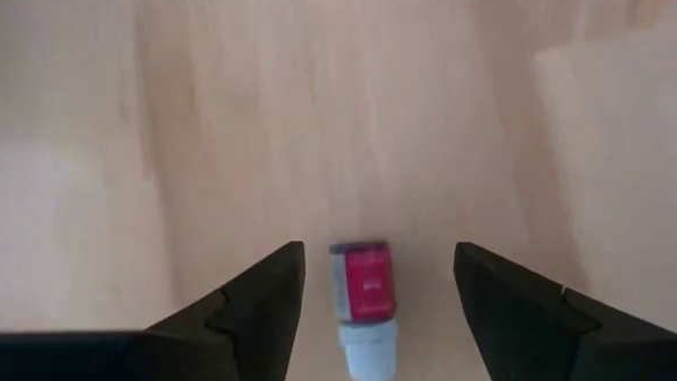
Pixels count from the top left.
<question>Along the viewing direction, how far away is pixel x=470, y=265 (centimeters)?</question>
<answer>Depth: 9.3 cm.</answer>
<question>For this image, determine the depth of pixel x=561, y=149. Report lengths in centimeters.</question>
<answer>About 11.8 cm from the camera.</answer>
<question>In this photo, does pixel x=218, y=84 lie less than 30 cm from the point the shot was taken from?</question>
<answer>Yes</answer>
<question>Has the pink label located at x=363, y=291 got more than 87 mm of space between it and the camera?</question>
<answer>Yes</answer>
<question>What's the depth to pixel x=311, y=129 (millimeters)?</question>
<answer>It's about 134 mm away.</answer>
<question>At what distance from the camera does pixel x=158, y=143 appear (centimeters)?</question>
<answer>I'd say 14.5 cm.</answer>
